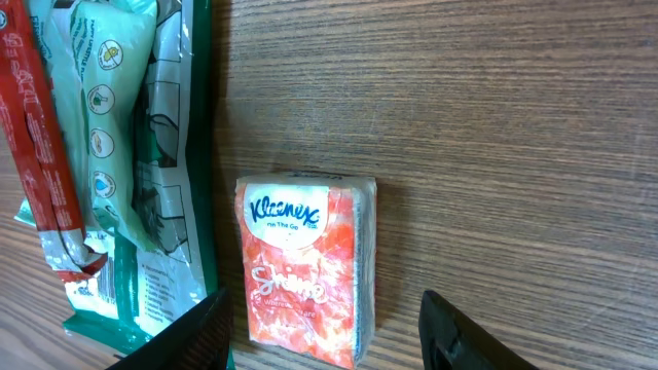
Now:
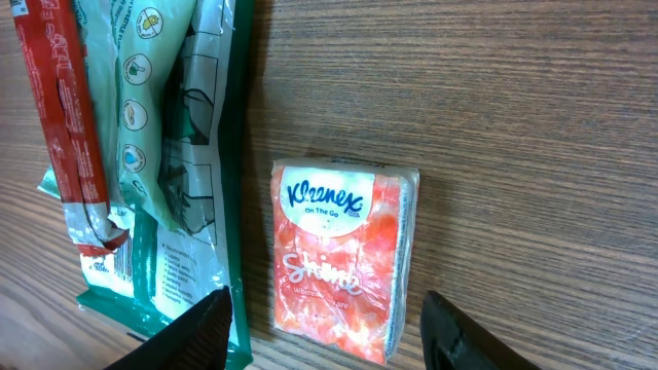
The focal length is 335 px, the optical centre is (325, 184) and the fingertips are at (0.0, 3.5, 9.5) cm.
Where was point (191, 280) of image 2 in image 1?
[171, 298]
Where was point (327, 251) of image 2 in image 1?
[291, 263]
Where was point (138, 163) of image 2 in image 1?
[108, 189]
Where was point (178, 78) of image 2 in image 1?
[144, 104]
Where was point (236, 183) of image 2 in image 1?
[208, 201]
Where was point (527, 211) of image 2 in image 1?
[478, 212]
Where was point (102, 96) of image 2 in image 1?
[71, 125]
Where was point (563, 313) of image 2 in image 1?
[520, 308]
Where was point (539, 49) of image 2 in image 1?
[474, 59]
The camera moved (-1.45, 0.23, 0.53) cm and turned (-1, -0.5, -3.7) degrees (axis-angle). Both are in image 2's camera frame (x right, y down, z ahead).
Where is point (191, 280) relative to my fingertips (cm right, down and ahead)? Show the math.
Same point in image 1: (171, 298)
Lens distortion: small
Without the rotation = (171, 298) rotated by (1, 0.5, 3.7) degrees = (169, 281)
Disparity in x = 169 - 191 = -22 px
Pixels from centre = 169 - 325 = -156 px
Depth = (focal length · move right - pixels from centre · move ahead) / disparity = (335 · (-1.45) - (-156) · 0.53) / (-22) = (-485.75 - (-82.68)) / (-22) = -403.07 / (-22) = 18.3 cm
Right of the camera = (x - centre x) · depth / focal length = (191 - 325) · 18.3 / 335 = -7.3 cm
Down from the camera = (y - centre y) · depth / focal length = (280 - 184) · 18.3 / 335 = 5.2 cm
Offset = (right, down, depth) - fingertips = (-7.3, 5.2, 18.3) - (0.0, 3.5, 9.5) = (-7.3, 1.7, 8.8) cm
Would closing now pinch that exact spot? no
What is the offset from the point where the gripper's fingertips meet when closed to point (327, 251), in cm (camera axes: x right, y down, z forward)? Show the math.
Same point in image 1: (291, 263)
Lens distortion: small
Without the rotation = (291, 263) rotated by (1, 0.5, 3.7) degrees = (289, 255)
Disparity in x = 289 - 327 = -38 px
Pixels from centre = 289 - 325 = -36 px
Depth = (focal length · move right - pixels from centre · move ahead) / disparity = (335 · (-1.45) - (-36) · 0.53) / (-38) = (-485.75 - (-19.08)) / (-38) = -466.67 / (-38) = 12.3 cm
Right of the camera = (x - centre x) · depth / focal length = (327 - 325) · 12.3 / 335 = 0.1 cm
Down from the camera = (y - centre y) · depth / focal length = (251 - 184) · 12.3 / 335 = 2.5 cm
Offset = (right, down, depth) - fingertips = (0.1, 2.5, 12.3) - (0.0, 3.5, 9.5) = (0.1, -1.0, 2.8) cm
Would closing now pinch that exact spot? no
